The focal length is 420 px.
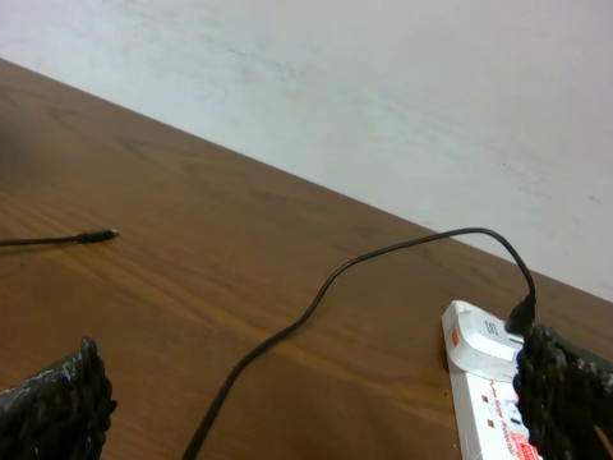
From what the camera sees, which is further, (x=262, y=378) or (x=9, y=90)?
(x=9, y=90)

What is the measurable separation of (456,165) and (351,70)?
19.4 centimetres

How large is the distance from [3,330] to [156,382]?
106 mm

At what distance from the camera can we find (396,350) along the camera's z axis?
14.63 inches

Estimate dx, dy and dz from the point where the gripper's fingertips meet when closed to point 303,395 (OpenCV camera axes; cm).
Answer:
(-0.1, 8.5, 20.4)

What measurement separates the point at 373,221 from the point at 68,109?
0.46 m

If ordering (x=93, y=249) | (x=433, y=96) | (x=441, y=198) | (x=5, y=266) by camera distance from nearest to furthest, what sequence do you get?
(x=5, y=266)
(x=93, y=249)
(x=433, y=96)
(x=441, y=198)

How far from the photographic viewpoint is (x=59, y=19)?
1.966 ft

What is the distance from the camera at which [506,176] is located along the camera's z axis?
57.1 centimetres

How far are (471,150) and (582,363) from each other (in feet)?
1.76

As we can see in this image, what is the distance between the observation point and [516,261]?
614 mm

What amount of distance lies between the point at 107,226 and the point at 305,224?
0.740 ft

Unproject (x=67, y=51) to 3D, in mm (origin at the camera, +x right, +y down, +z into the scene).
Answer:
(-362, -270, 618)

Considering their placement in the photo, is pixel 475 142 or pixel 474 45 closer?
pixel 474 45

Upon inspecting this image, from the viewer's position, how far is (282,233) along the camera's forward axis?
0.48 m

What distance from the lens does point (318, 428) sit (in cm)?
28.1

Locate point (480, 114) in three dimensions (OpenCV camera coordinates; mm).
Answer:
(229, -152, 543)

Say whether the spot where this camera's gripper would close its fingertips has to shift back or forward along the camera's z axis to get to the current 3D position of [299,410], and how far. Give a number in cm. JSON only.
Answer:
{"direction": "forward", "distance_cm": 19.3}

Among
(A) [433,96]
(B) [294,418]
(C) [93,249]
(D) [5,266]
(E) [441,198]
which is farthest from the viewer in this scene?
(E) [441,198]

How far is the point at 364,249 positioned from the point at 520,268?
0.855 feet

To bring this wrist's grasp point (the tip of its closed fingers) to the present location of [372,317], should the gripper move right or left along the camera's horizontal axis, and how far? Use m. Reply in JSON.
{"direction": "right", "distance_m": 0.064}

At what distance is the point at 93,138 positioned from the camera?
1.741ft

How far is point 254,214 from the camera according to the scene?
49.7 centimetres

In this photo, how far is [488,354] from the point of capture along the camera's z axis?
0.32m

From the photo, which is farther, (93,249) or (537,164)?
(537,164)

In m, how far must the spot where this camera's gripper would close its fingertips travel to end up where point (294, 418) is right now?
0.21

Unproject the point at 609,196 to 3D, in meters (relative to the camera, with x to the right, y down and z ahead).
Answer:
(0.407, -0.045, 0.554)
